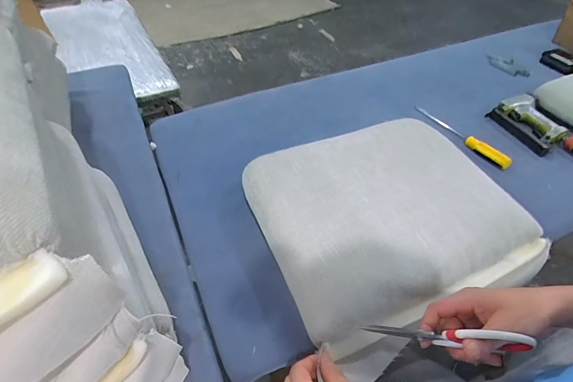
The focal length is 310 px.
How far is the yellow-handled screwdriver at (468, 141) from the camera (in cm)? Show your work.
Opposite edges: (416, 107), (509, 166)
Physical size parallel to the image plane ≈ 27.7 cm
Apparent size = √((509 - 416)² + (166 - 107)²) = 110 px
Distance from the camera = focal length · physical size / apparent size = 310 · 27.7 / 110 = 78.1 cm
